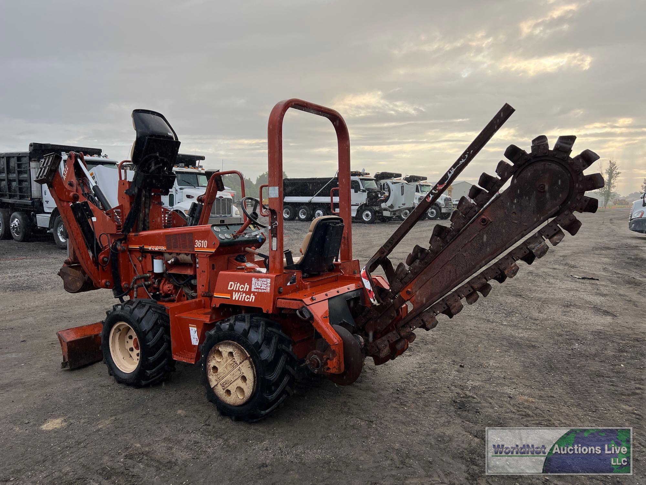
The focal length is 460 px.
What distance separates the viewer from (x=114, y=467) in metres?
3.29

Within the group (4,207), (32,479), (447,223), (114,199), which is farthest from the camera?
(447,223)

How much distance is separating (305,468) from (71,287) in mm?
4361

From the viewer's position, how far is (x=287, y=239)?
1784cm

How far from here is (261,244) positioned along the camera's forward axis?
5.45 metres

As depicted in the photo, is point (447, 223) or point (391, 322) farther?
point (447, 223)

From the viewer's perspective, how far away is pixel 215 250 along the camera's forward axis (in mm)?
4680

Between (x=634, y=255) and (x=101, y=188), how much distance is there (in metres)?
16.3

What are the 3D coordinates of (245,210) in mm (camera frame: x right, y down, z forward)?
(-783, -320, 4625)

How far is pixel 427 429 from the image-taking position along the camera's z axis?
380 centimetres

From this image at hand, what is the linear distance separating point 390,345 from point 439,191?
4.92 ft

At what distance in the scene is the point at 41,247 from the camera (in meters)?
15.1

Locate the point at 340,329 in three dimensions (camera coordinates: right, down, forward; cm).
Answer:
(14, 72, 377)

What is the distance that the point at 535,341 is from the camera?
20.1ft

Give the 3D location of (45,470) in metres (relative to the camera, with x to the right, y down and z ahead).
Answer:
(-1.98, 1.63, 3.24)

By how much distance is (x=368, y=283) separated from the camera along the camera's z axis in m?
4.39

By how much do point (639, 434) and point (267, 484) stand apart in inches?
118

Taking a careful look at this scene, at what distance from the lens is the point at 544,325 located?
686 centimetres

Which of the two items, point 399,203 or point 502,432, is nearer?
point 502,432

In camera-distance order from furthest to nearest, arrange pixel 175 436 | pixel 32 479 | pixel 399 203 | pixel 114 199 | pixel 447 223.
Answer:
1. pixel 399 203
2. pixel 447 223
3. pixel 114 199
4. pixel 175 436
5. pixel 32 479

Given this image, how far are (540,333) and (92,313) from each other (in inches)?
277

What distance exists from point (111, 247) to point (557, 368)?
5.46 meters
